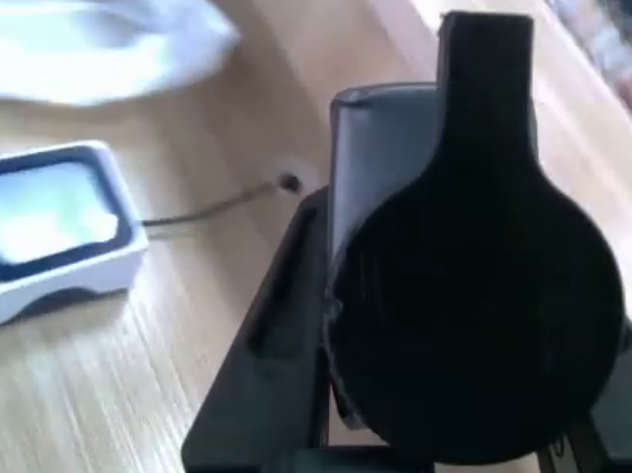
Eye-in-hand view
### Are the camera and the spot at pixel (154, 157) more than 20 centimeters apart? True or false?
true

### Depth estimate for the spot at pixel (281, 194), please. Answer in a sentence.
The camera is 52.6 centimeters from the spot at pixel (281, 194).

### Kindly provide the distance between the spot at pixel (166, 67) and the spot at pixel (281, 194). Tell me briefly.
Roughly 15.8 centimeters in a straight line.

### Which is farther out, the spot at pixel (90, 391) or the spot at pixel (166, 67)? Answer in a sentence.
The spot at pixel (166, 67), it's more distant.

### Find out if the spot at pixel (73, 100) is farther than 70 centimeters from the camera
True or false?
false

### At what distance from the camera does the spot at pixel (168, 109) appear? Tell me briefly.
About 51.4 centimeters.

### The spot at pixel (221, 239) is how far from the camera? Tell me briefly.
Depth: 46.5 centimeters.

